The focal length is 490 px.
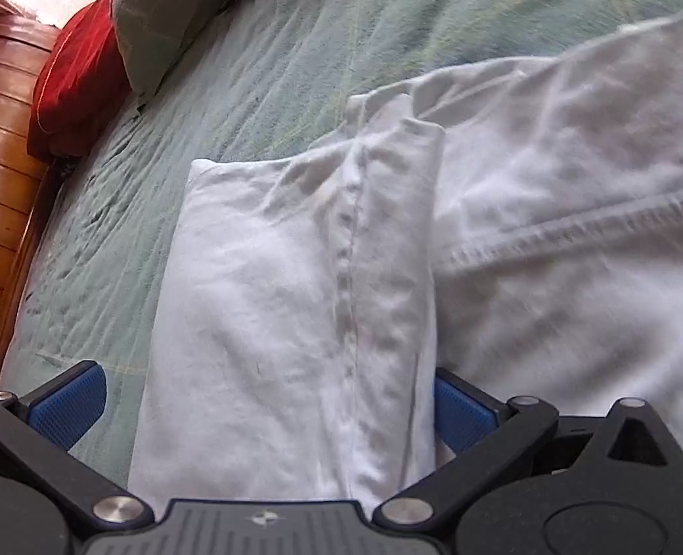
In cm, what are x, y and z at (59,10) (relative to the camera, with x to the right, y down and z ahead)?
(-112.2, -110.7, 154.9)

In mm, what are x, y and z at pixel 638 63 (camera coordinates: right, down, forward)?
(84, -56, 108)

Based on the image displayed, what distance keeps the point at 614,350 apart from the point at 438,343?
0.057 metres

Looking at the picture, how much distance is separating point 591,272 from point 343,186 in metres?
0.113

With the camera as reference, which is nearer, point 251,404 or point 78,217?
point 251,404

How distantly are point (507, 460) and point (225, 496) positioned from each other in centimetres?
14.4

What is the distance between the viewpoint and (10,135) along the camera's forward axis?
4.052 feet

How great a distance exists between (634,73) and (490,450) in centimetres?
10.5

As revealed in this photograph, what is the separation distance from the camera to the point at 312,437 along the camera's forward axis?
0.167 meters

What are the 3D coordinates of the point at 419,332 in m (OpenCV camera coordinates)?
(0.024, 0.017, 0.147)

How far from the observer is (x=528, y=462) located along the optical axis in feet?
0.256

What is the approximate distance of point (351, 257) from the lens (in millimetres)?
178

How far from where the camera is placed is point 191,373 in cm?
21.1

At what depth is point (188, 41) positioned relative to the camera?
63.8cm

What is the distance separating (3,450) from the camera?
0.203 ft

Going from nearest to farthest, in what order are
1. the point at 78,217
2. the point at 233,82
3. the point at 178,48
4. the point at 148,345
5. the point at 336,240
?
the point at 336,240 < the point at 148,345 < the point at 233,82 < the point at 178,48 < the point at 78,217

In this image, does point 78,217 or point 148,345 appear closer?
point 148,345

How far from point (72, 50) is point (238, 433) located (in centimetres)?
121.8

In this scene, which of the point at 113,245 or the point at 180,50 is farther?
the point at 180,50

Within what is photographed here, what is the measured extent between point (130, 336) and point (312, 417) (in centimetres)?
27.5

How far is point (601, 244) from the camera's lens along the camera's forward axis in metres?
0.113

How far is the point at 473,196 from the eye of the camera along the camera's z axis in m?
0.149

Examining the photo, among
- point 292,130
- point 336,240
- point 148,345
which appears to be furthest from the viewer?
point 148,345
